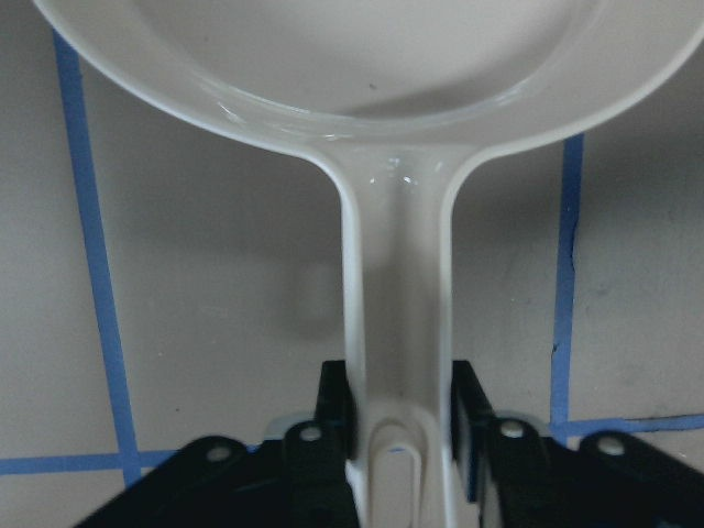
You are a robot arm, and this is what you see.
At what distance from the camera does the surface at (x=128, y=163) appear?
0.243 metres
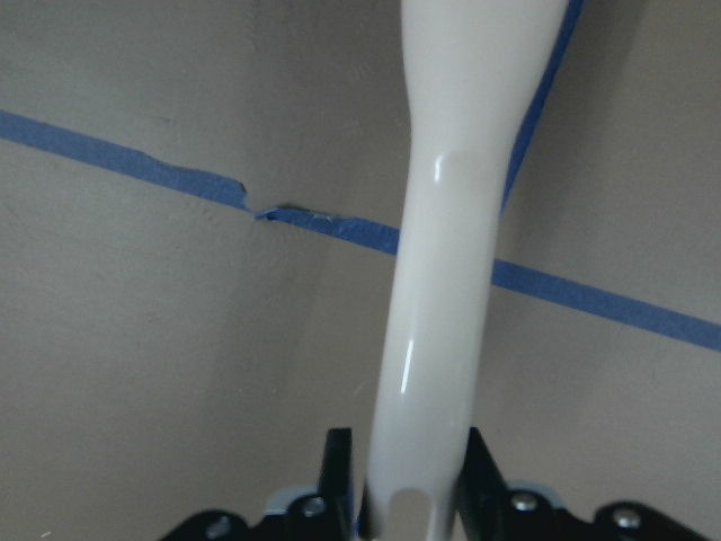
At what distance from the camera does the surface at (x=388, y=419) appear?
0.132 metres
